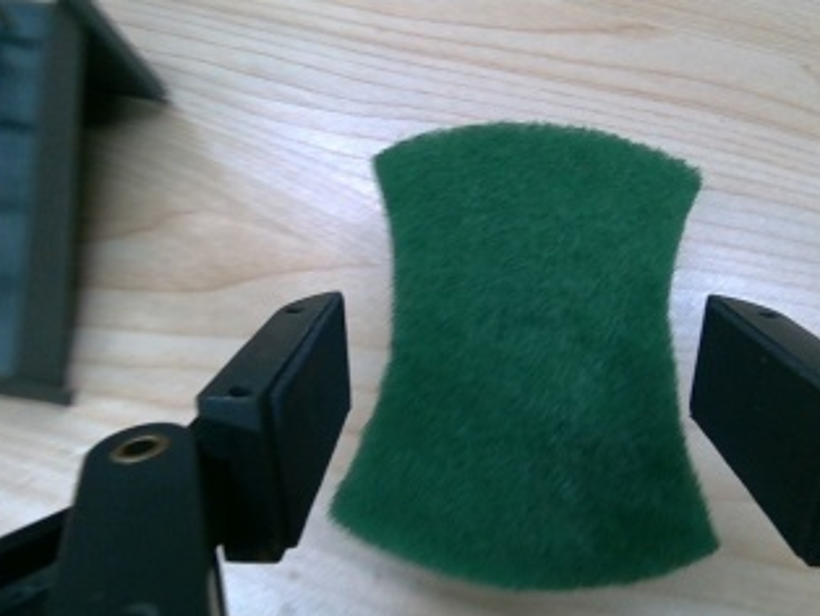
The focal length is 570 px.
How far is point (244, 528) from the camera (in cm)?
7.2
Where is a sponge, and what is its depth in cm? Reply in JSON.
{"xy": [518, 484], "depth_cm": 11.2}
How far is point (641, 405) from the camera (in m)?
0.12
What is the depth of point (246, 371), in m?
0.07
